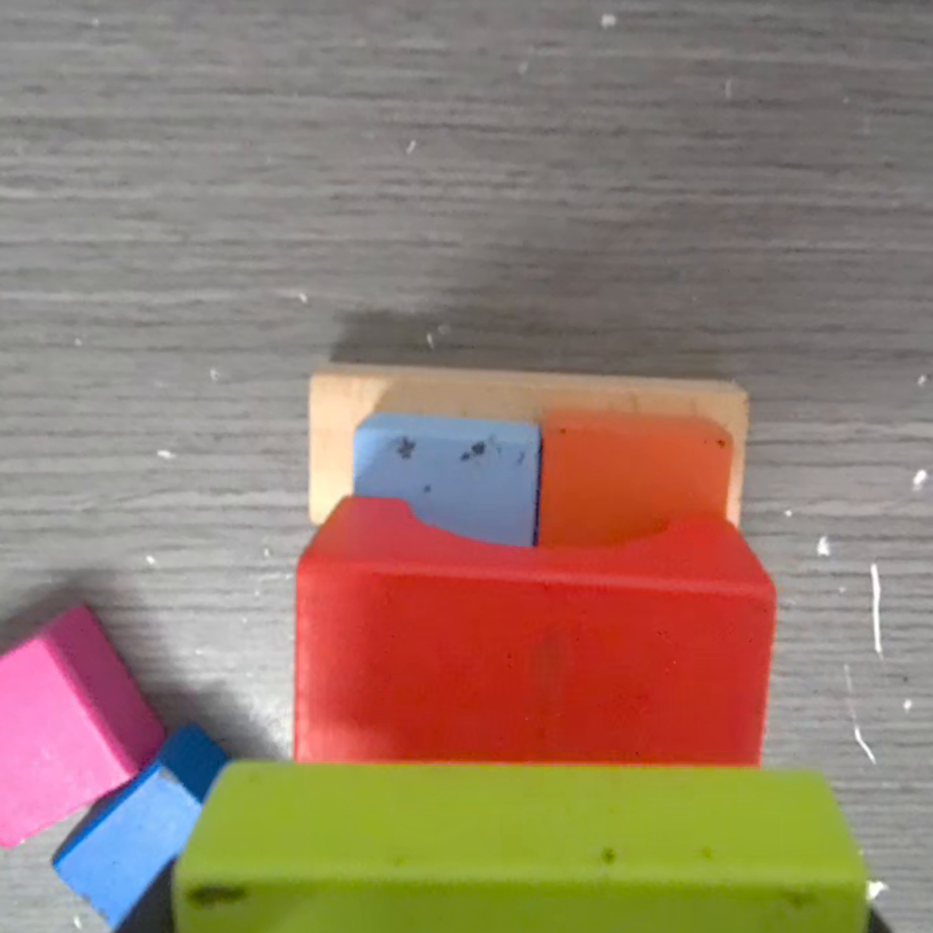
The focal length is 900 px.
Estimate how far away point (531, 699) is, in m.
0.115
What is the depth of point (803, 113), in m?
0.155
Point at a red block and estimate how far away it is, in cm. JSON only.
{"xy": [469, 654], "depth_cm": 11.3}
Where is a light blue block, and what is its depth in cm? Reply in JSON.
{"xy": [452, 464], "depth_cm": 13.7}
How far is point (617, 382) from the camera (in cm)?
15.4
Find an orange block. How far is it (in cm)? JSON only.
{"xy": [630, 469], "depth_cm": 13.8}
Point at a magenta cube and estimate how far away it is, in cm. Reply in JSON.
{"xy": [40, 732], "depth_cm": 16.0}
